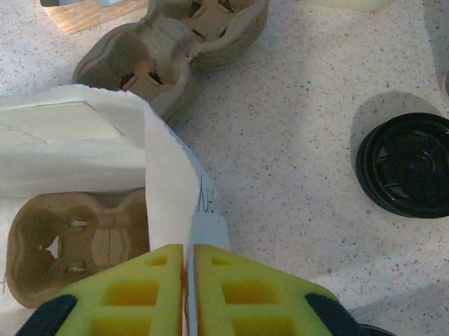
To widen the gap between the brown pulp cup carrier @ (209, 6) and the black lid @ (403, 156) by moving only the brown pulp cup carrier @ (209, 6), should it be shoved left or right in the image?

Left

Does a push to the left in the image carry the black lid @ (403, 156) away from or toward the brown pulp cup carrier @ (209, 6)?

Toward

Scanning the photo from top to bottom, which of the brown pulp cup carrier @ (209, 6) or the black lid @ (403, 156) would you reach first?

The brown pulp cup carrier

